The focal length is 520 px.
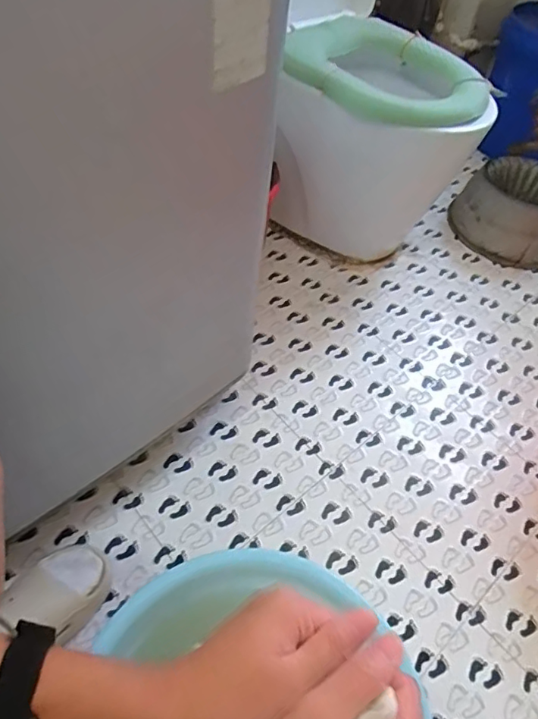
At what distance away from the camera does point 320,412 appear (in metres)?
1.017

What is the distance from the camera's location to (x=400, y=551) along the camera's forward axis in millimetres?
866

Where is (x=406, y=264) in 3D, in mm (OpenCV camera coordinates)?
(347, -240, 1294)

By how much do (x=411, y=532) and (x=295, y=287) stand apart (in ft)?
1.938

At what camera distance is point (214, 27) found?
15.89 inches

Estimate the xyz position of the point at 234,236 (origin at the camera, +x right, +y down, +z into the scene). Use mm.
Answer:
(-45, -160, 668)

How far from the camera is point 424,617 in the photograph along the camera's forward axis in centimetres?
80.9

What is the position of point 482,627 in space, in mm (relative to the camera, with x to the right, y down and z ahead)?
(327, 409, 810)

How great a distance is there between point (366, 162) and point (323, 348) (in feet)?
1.414

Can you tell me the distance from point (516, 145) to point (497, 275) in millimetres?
496

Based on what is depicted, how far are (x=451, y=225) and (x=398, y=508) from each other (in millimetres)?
849

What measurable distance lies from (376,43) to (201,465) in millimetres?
956

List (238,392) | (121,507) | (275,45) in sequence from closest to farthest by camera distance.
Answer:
(275,45)
(121,507)
(238,392)

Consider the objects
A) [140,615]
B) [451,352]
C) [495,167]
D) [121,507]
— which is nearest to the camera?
[140,615]

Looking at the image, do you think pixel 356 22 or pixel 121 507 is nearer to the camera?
pixel 121 507

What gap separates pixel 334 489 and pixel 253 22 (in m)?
0.726

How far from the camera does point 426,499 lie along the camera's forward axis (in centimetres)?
92.3

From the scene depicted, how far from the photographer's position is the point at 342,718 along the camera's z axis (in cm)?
27.1

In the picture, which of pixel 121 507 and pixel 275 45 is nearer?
pixel 275 45

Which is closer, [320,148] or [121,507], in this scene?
[121,507]

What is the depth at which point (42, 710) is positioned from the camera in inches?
10.64

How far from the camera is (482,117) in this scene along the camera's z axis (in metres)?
0.960

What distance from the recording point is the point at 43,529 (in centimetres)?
82.9
